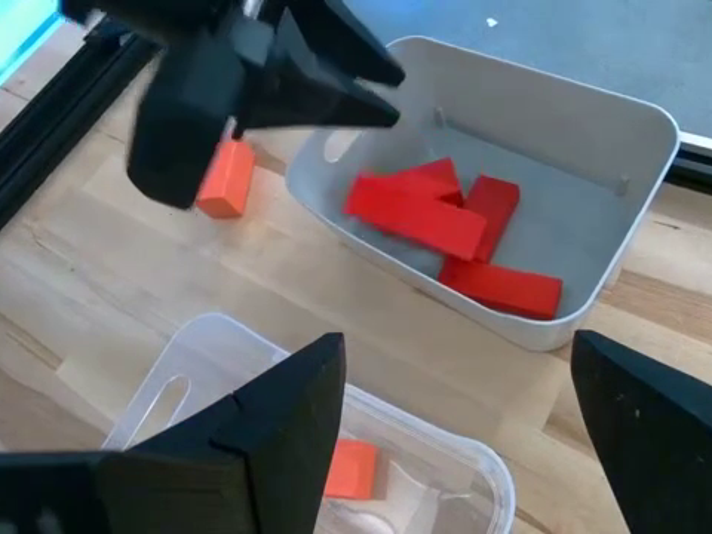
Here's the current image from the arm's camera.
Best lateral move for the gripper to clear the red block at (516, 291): left.
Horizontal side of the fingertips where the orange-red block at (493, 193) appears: right
